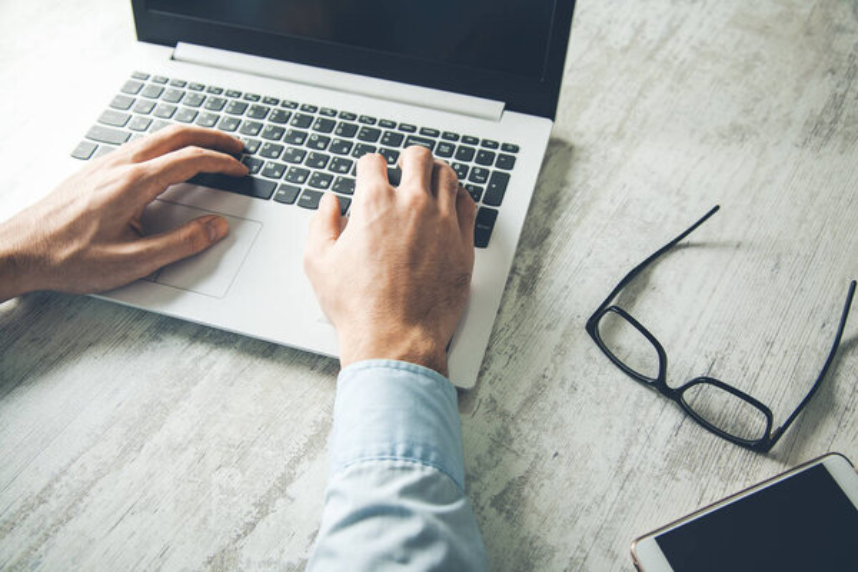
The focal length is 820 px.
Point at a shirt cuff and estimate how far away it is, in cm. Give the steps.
Location: (396, 418)
Edges: (336, 399), (461, 438)
Apparent size = √((461 − 336)² + (438 − 399)²) = 131 px
True size ≈ 7.9 cm
Depth = focal length × true size ÷ apparent size = 820 × 7.9 ÷ 131 = 49.5 cm
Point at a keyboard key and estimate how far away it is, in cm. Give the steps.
Location: (236, 185)
Edges: (190, 179), (273, 190)
Apparent size = √((273 − 190)² + (190 − 179)²) = 84 px
True size ≈ 6.5 cm
Depth = focal length × true size ÷ apparent size = 820 × 6.5 ÷ 84 = 63.5 cm
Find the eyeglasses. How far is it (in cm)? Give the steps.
Location: (701, 389)
Edges: (595, 312), (787, 426)
Apparent size = √((787 − 595)² + (426 − 312)²) = 223 px
True size ≈ 15.1 cm
Depth = focal length × true size ÷ apparent size = 820 × 15.1 ÷ 223 = 55.5 cm
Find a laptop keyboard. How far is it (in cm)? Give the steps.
Location: (299, 145)
Edges: (102, 115), (509, 175)
Apparent size = √((509 − 102)² + (175 − 115)²) = 411 px
True size ≈ 33.2 cm
Depth = focal length × true size ÷ apparent size = 820 × 33.2 ÷ 411 = 66.2 cm
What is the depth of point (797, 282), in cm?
59.4
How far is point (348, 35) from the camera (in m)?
0.67
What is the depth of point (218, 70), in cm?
70.3
